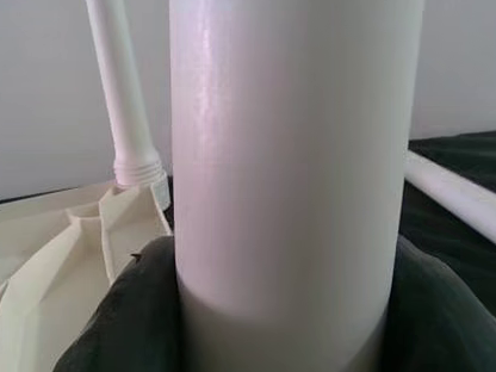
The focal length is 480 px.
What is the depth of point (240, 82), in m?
0.062
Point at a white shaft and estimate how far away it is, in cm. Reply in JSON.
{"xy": [296, 29], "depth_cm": 5.8}
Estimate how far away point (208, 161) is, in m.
0.067
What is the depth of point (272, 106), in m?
0.061
